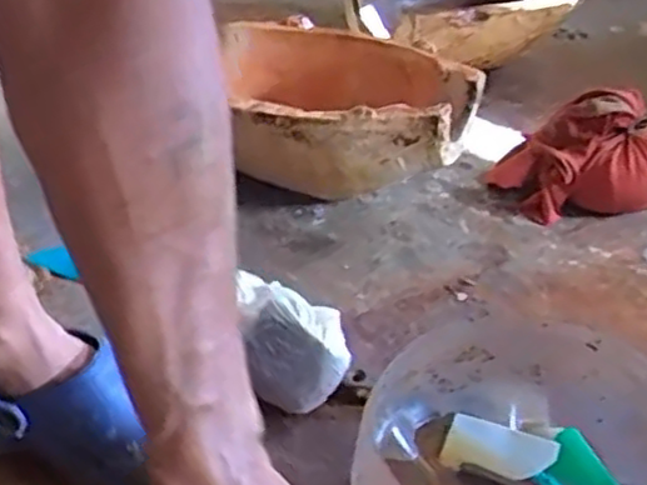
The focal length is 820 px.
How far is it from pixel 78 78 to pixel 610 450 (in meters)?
0.505

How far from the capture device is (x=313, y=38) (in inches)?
41.52

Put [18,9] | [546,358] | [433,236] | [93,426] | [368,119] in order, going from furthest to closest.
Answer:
[433,236]
[368,119]
[546,358]
[93,426]
[18,9]

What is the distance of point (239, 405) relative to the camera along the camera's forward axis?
0.364 metres

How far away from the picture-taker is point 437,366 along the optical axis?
0.624 m

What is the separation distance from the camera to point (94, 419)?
572 mm

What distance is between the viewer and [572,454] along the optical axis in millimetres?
625

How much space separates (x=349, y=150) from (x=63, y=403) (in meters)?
0.375

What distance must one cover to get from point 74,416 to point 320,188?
397 mm

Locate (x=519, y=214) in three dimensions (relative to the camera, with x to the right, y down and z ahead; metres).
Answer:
(0.226, -0.032, 0.942)

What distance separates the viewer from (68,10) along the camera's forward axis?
11.22 inches

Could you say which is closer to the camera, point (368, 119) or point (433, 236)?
point (368, 119)

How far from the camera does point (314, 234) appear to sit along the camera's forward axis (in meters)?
0.902

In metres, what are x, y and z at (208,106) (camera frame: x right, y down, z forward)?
(-0.044, -0.052, 0.314)

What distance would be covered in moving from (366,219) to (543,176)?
0.215 metres

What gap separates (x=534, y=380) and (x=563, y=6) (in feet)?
2.248

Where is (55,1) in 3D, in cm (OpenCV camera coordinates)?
(-9.3, -8.4, 28.4)

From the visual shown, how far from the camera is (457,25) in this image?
109.2 centimetres

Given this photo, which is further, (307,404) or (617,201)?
(617,201)

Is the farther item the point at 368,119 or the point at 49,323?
the point at 368,119

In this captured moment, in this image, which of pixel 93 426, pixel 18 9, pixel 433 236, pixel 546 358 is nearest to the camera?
pixel 18 9

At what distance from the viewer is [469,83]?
3.033 feet

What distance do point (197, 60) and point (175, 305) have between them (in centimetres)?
9.9
